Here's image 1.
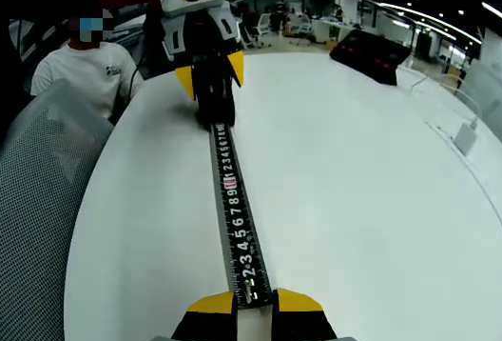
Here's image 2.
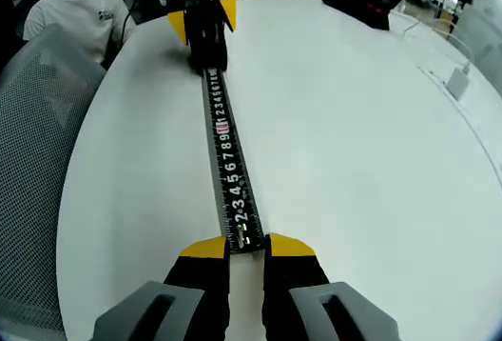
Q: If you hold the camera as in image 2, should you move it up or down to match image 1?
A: up
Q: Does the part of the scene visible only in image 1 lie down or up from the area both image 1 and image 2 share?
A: up
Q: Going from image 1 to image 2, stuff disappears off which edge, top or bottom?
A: top
